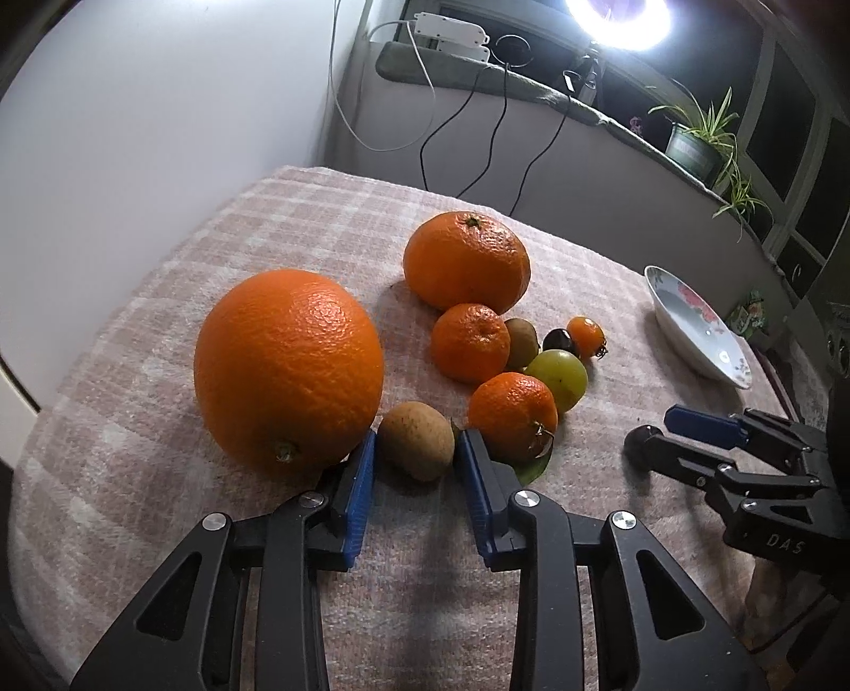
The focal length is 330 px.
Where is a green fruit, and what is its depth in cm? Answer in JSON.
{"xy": [559, 370], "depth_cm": 14.3}
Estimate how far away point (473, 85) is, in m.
0.40
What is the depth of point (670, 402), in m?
0.19
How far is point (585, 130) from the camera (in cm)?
43.5
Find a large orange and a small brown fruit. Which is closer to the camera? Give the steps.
Large orange: at (461, 255), depth ≈ 15.6 cm
Small brown fruit: at (414, 437), depth ≈ 10.5 cm
Compare the depths: 10.5 < 15.6
Closer: small brown fruit
